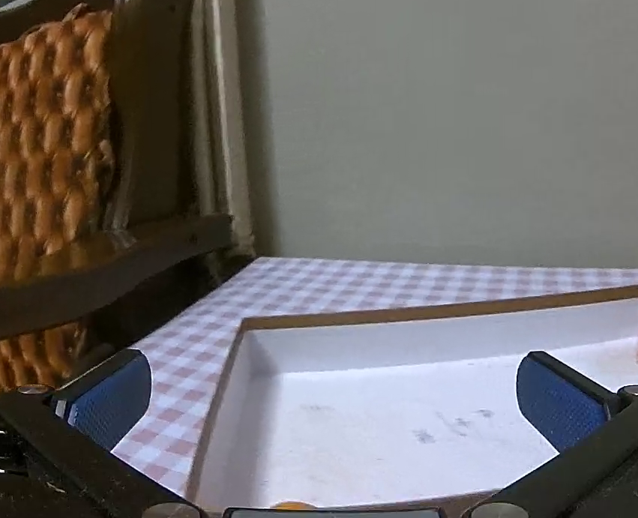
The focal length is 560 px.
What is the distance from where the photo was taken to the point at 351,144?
70.3 centimetres

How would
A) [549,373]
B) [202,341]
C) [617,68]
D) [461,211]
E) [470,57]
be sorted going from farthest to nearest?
[461,211] → [470,57] → [617,68] → [202,341] → [549,373]

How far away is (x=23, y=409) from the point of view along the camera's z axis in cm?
8.8

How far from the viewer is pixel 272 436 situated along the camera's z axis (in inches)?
13.26

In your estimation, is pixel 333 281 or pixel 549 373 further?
pixel 333 281

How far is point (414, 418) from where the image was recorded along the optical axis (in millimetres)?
343

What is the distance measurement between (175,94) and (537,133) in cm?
44.7

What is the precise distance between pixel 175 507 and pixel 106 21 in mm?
670

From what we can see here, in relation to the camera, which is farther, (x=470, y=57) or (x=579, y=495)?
(x=470, y=57)

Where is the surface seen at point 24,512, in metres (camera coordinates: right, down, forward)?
(-0.037, 0.033, 0.059)

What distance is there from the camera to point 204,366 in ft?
1.428

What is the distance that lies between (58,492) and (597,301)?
0.414 meters

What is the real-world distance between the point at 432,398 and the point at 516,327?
0.090 metres

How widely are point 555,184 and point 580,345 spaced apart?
277 millimetres

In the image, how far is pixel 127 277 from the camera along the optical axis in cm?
53.8

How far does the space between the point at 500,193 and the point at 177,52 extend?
43.8cm

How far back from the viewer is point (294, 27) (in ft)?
2.264

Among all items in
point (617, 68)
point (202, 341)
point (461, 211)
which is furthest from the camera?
point (461, 211)

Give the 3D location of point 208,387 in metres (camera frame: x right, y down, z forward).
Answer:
(-0.082, 0.095, 0.403)

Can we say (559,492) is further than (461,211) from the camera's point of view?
No

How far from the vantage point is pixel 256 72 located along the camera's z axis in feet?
2.387

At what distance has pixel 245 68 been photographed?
0.731 metres

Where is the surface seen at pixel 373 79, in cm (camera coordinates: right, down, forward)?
(6.7, -22.1, 66.8)
